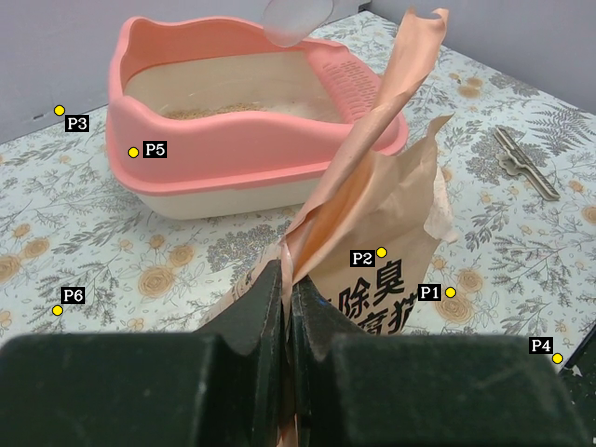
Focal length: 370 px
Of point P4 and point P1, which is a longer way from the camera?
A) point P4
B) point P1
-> B
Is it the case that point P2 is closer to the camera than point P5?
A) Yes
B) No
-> A
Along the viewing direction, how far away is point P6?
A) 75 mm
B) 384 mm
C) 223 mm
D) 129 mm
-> B
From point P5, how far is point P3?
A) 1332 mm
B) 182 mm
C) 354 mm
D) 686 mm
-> C
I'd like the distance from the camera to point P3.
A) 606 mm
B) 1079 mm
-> A
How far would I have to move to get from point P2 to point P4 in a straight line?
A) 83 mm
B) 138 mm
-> B
